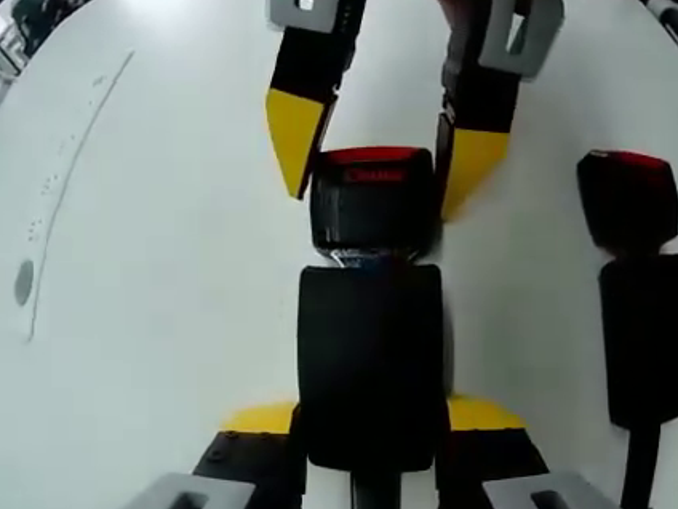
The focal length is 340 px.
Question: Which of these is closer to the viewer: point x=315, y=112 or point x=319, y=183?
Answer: point x=315, y=112

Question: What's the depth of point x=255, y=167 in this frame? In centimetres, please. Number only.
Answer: 17.2

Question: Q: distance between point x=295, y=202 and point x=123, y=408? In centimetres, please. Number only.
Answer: 14.8

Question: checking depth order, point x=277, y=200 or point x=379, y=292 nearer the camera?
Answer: point x=379, y=292

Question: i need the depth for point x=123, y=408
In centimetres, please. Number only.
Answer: 14.4

